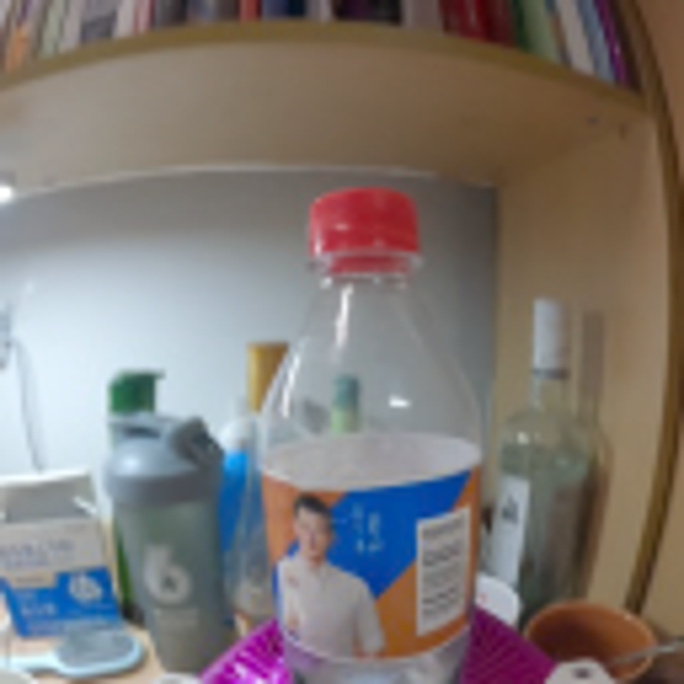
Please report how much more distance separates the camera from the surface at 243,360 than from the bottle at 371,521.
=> 522 millimetres
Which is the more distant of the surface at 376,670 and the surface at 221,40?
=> the surface at 221,40
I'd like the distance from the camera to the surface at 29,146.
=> 318 millimetres
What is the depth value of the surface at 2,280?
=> 555 millimetres
